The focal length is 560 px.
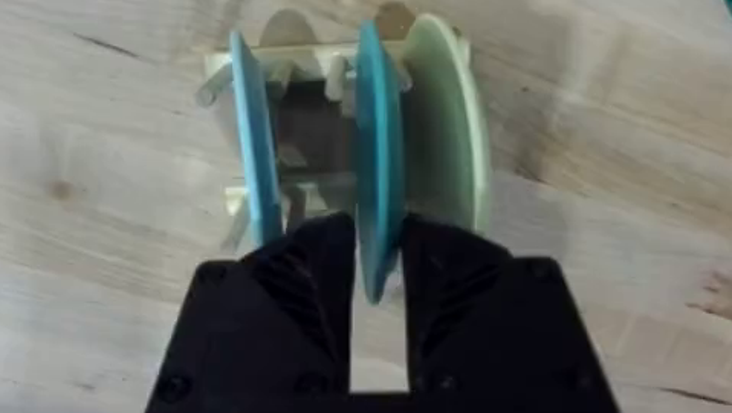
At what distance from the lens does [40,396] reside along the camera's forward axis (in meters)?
0.355

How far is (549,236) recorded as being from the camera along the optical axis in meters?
0.319

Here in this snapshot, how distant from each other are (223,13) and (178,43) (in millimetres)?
28

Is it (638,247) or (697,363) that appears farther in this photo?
(697,363)

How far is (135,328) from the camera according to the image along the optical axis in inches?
13.29

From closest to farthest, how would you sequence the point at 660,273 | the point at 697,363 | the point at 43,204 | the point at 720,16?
1. the point at 720,16
2. the point at 43,204
3. the point at 660,273
4. the point at 697,363

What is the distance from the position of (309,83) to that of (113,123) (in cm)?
10.4

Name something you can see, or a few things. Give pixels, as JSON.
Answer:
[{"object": "cream plate", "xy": [451, 112]}, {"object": "dish rack", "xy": [233, 75]}, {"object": "pale blue plate", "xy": [248, 123]}, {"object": "turquoise plate", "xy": [378, 152]}]

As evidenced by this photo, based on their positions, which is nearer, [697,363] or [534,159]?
[534,159]

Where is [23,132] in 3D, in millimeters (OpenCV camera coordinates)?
(-178, -39, 292)

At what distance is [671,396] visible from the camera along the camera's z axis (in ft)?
1.194

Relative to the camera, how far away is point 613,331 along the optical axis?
344 mm

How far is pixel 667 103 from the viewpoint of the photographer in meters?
0.291

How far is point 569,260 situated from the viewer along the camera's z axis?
325mm

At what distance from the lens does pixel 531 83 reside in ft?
0.937

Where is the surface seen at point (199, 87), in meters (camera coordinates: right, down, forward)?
(-0.085, -0.060, 0.284)

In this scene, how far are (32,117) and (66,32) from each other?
0.049 meters
